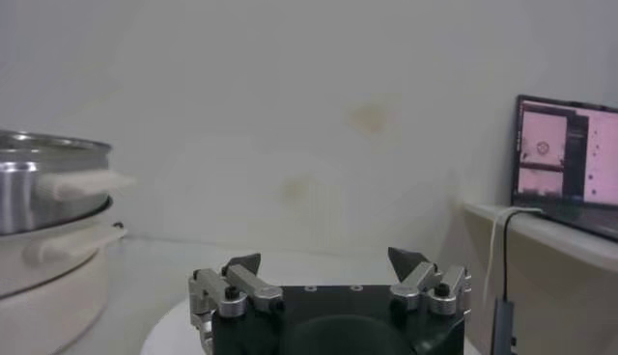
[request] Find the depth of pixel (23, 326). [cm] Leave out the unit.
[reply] 29.6
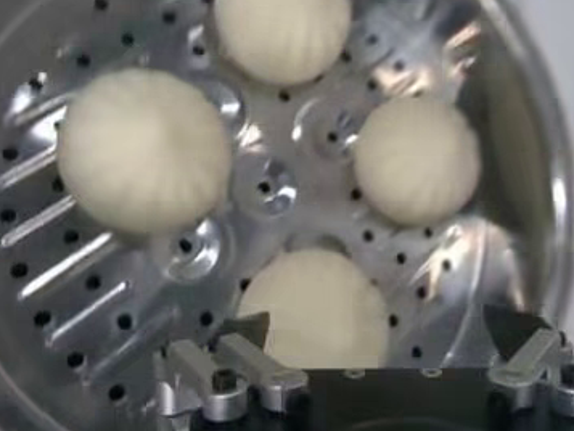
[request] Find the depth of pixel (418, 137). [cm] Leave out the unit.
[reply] 27.5
